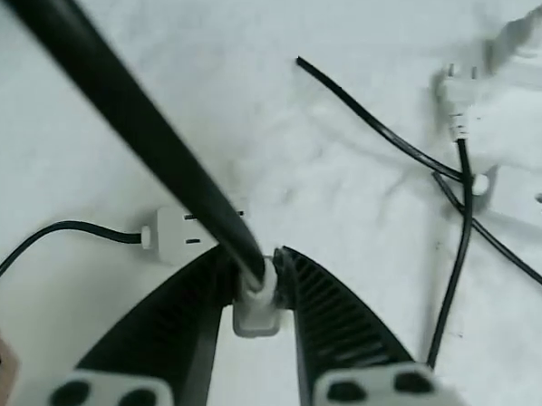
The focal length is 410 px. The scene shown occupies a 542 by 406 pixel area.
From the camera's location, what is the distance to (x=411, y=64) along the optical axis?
247 mm

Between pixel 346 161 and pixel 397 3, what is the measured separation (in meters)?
0.113

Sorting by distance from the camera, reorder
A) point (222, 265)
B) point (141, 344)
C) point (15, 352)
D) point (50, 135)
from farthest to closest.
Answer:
1. point (50, 135)
2. point (15, 352)
3. point (222, 265)
4. point (141, 344)

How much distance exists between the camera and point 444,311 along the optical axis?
0.207 metres

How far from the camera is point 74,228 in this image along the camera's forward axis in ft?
0.694

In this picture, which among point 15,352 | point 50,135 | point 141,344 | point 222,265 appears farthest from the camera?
point 50,135

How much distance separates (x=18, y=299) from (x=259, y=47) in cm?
19.0

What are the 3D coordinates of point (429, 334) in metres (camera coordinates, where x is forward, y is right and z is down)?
(0.206, 0.078, 0.065)

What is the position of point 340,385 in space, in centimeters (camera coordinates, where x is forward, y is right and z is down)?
(7.6, 1.3, 3.3)

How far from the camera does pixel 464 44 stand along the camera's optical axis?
252mm

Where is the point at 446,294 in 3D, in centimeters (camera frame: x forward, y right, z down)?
(21.0, 8.8, 4.6)

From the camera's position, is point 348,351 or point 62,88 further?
point 62,88

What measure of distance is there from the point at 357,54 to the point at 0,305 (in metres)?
0.237

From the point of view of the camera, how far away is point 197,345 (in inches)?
3.50

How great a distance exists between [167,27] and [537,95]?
0.225 metres

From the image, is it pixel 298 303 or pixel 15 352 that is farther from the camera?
pixel 15 352

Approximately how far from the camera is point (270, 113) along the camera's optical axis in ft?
0.773

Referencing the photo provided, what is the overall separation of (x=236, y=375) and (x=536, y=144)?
0.205 m

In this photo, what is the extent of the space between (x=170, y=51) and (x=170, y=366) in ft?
0.686

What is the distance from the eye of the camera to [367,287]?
0.691ft

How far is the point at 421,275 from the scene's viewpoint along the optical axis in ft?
0.700

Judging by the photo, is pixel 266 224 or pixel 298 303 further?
pixel 266 224

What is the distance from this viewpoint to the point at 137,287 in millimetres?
206
